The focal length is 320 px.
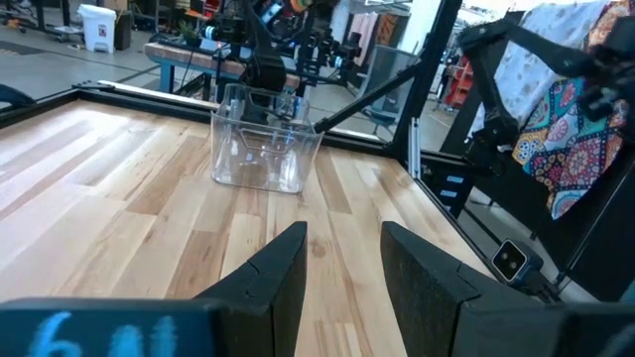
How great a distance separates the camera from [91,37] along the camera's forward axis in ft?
15.42

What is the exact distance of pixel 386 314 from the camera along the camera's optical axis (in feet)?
1.09

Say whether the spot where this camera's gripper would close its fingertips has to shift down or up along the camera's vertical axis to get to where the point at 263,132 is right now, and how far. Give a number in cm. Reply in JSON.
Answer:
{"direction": "up", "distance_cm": 9.0}

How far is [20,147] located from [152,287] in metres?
0.34

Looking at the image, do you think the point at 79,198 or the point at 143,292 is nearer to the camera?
the point at 143,292

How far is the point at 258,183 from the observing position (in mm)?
508

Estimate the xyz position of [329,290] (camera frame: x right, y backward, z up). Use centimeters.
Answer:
(1.1, -34.5, -11.7)

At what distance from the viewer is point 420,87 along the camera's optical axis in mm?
736

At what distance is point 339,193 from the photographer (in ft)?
1.85

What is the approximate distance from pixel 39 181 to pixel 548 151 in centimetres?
292.4

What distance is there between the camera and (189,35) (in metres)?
1.87

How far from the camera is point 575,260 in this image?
2117 mm

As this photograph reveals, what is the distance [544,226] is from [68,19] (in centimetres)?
674.0

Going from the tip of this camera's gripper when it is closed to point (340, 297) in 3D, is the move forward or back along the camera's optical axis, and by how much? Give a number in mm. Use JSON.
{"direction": "forward", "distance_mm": 230}

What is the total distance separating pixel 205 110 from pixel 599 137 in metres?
2.29

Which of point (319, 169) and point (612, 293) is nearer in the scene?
point (319, 169)

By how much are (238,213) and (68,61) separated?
16.230ft

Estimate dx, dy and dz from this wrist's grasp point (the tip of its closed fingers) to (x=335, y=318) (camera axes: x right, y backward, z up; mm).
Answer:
(6, -203, -115)

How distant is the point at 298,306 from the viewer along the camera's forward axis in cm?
8.5

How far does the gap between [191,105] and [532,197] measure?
2848mm

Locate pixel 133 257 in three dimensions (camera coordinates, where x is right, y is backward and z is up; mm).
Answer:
(-186, -320, -76)

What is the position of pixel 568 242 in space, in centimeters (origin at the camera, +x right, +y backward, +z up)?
(174.5, -223.2, -43.0)

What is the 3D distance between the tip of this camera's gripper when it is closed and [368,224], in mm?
389

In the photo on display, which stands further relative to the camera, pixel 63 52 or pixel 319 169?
pixel 63 52

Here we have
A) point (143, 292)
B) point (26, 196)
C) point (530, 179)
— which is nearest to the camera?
point (143, 292)

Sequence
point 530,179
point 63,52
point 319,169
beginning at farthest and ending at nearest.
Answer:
point 63,52 → point 530,179 → point 319,169

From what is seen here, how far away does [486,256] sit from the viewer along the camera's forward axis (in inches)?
18.60
